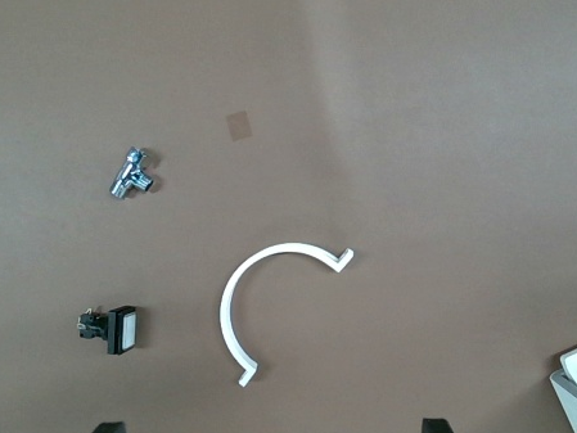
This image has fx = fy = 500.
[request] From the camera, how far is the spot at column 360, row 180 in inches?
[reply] 22.4 inches
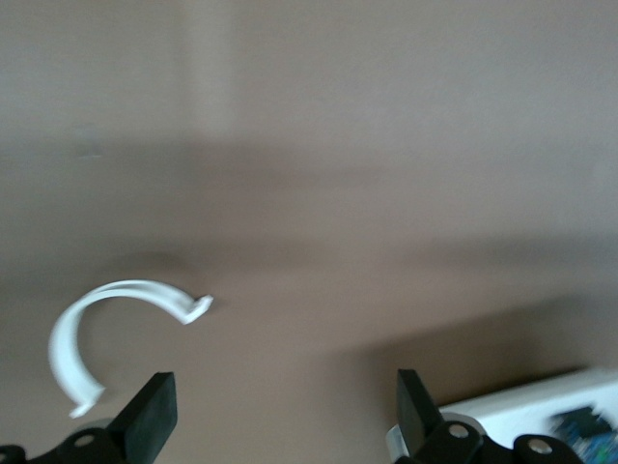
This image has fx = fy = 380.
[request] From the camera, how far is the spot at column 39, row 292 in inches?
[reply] 15.3 inches
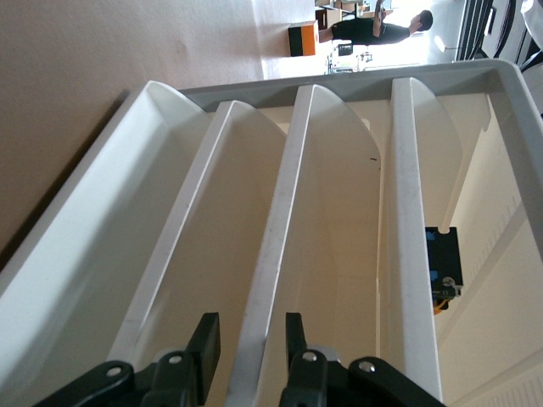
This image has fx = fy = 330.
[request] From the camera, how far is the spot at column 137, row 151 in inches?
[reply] 9.8 inches
